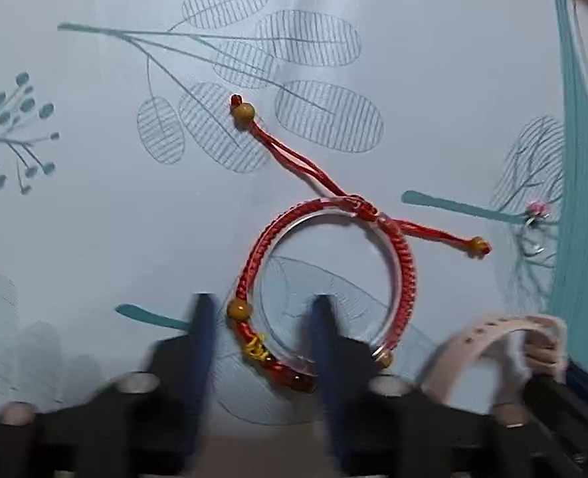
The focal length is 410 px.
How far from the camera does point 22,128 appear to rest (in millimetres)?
115

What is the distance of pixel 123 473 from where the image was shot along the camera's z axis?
0.057m

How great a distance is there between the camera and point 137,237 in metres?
0.125

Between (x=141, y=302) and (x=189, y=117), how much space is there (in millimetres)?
63

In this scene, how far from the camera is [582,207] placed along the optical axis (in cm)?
16.4

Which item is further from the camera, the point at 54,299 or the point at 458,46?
the point at 458,46

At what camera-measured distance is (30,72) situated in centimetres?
11.5

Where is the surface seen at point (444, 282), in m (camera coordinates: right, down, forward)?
(0.057, 0.017, 0.147)

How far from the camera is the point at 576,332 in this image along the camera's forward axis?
0.165m

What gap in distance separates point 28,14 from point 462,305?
20.2 centimetres

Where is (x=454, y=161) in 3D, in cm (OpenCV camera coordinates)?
(6.2, -2.8, 14.7)

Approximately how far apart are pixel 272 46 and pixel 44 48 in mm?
84

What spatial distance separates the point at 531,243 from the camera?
0.513 ft

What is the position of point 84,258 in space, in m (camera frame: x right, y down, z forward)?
(-0.068, 0.007, 0.121)

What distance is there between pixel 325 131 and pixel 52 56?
4.02 inches

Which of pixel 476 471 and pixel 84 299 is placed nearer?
pixel 476 471

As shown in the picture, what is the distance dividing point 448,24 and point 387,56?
0.037 metres

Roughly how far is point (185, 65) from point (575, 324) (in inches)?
8.20

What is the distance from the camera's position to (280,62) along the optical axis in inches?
5.22

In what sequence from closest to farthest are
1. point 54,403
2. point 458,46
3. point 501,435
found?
1. point 501,435
2. point 54,403
3. point 458,46

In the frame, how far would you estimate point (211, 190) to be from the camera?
12.9 cm

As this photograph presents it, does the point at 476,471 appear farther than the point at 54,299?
No

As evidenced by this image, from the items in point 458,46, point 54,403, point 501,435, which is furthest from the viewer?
point 458,46
